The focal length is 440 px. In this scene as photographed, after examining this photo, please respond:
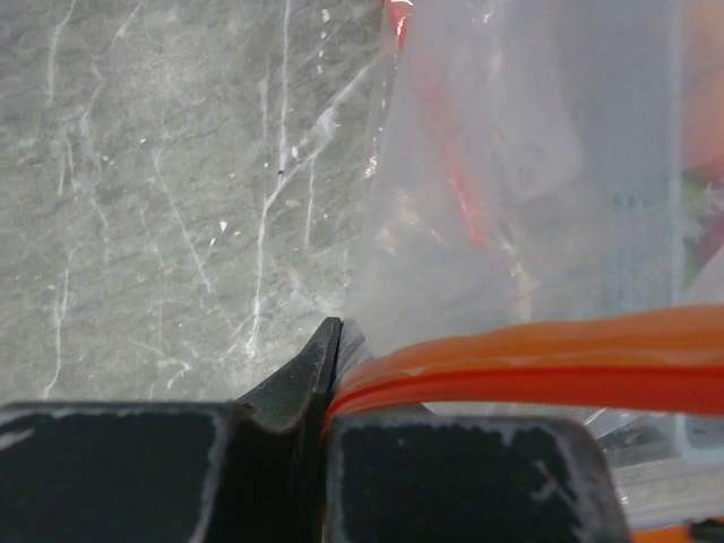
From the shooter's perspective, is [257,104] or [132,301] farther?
[132,301]

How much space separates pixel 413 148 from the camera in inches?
11.36

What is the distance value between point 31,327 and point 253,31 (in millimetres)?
249

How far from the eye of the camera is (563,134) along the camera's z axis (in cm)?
28.0

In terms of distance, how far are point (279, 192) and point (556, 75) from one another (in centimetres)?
18.8

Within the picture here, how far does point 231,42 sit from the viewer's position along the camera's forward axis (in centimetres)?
26.6

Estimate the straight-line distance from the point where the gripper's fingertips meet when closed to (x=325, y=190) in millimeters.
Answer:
159

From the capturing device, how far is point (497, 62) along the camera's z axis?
10.74 inches

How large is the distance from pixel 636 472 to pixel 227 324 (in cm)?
33.6

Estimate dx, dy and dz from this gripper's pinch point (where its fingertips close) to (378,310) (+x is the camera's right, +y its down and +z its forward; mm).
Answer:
(11, 6, 155)

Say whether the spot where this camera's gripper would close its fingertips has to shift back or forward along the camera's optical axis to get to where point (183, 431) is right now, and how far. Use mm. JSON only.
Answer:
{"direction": "back", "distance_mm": 115}

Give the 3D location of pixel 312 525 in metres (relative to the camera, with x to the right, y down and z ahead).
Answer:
(-0.009, 0.044, 0.078)

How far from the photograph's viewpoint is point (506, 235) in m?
0.299

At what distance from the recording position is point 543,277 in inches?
11.95

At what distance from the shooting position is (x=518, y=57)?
271 millimetres

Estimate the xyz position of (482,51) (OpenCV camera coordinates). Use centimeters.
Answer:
(7.5, -13.8, 27.2)

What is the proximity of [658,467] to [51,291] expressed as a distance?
0.471 metres

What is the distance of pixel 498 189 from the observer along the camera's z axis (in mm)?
291

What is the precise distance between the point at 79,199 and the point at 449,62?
252 mm

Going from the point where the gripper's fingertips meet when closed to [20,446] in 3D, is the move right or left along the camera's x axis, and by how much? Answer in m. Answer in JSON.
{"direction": "left", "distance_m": 0.027}

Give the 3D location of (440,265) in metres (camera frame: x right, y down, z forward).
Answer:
(0.055, -0.006, 0.305)

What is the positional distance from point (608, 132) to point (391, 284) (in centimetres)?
16.7

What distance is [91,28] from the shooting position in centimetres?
26.1
